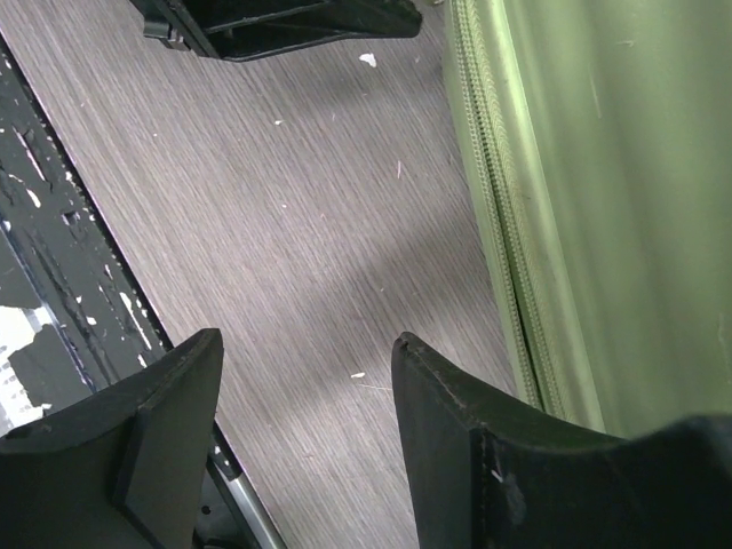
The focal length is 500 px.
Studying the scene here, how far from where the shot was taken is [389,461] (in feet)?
1.00

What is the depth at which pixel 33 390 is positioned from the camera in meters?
0.31

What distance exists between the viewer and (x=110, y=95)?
293 mm

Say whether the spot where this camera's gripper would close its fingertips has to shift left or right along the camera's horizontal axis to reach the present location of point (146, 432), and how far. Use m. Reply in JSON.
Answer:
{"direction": "left", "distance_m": 0.018}

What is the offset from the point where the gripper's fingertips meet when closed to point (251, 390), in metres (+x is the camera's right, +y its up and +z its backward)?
(-0.053, -0.053, -0.157)

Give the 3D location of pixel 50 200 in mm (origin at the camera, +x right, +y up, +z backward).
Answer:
(-204, 48, -300)

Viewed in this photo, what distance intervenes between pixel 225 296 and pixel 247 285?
0.02 meters

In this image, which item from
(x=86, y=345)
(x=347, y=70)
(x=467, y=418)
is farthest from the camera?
(x=86, y=345)

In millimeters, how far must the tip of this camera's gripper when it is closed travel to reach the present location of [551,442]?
89

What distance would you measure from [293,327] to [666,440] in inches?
10.56

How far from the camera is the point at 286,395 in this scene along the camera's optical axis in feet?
1.00

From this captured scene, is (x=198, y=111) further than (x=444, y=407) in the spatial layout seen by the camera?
Yes

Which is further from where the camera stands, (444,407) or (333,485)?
(333,485)

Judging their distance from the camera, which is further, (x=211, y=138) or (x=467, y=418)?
(x=211, y=138)

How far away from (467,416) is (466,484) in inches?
0.42

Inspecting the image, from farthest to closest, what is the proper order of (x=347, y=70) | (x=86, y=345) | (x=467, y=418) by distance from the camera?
(x=86, y=345) → (x=347, y=70) → (x=467, y=418)

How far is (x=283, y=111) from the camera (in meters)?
0.29

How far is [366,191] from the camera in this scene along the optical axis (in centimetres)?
29.1

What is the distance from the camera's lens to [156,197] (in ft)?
0.97

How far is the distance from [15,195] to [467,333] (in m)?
0.30

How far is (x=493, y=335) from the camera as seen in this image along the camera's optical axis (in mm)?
295

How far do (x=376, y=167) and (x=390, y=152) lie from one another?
11mm

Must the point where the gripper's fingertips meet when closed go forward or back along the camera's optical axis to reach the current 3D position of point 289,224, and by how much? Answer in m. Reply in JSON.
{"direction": "forward", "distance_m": 0.147}

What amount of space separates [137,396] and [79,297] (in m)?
0.26

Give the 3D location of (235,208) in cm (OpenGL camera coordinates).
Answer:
(-8.0, 4.0, -29.6)

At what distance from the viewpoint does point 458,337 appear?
0.971ft

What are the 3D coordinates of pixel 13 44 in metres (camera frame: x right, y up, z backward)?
(-0.225, 0.148, -0.293)
